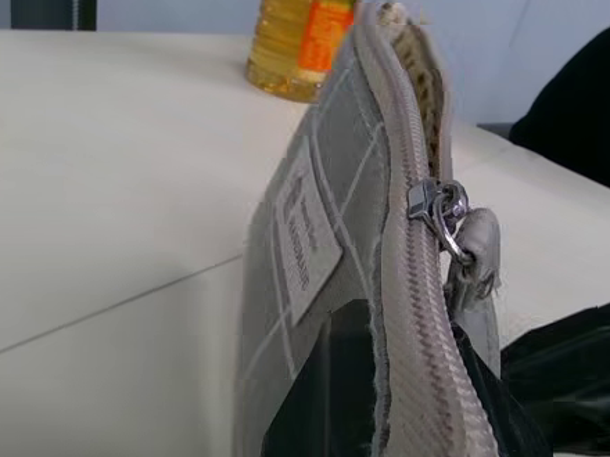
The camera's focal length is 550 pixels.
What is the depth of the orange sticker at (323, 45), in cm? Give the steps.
Actual size ~ 6.6 cm
Edges: (317, 70), (335, 2)
Size in pixels = sqrt((335 - 317)**2 + (70 - 2)**2) = 70 px
Distance = focal length * actual size / size in pixels = 550 * 6.6 / 70 = 51.9 cm
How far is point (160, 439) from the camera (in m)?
0.188
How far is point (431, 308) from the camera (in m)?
0.071
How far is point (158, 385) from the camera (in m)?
0.209
